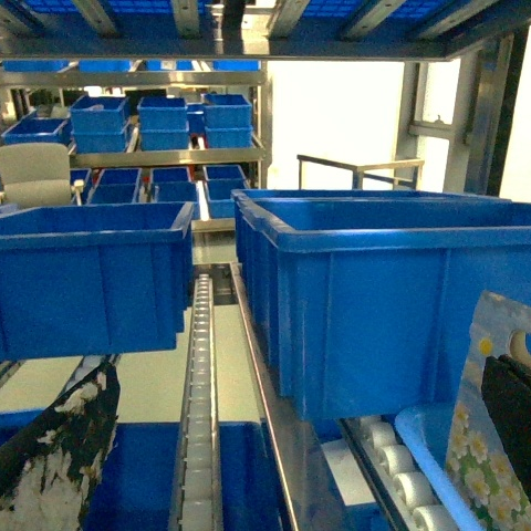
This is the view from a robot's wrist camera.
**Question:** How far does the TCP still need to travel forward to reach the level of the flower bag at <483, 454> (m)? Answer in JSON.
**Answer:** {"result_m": 0.115}

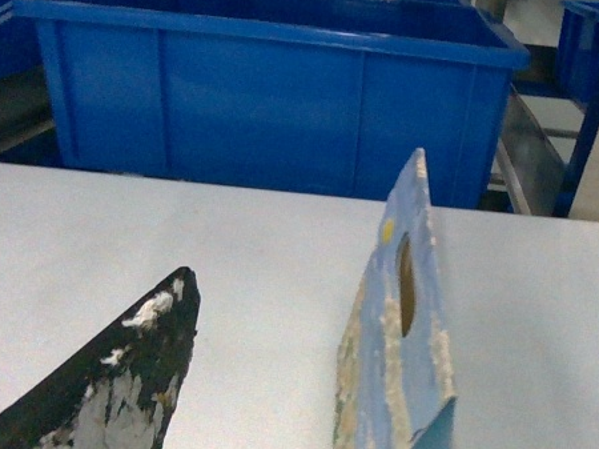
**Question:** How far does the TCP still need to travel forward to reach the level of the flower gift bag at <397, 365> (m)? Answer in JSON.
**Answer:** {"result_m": 0.052}

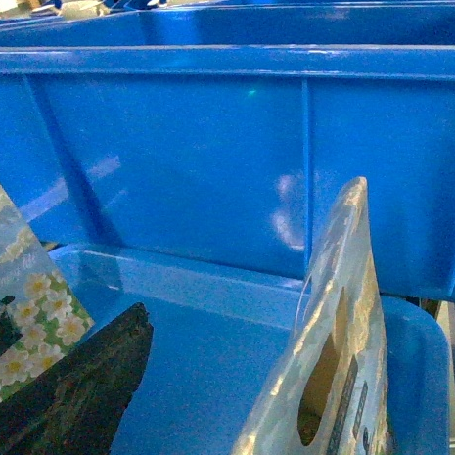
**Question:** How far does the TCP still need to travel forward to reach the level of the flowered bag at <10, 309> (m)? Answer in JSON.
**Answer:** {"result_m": 0.110}

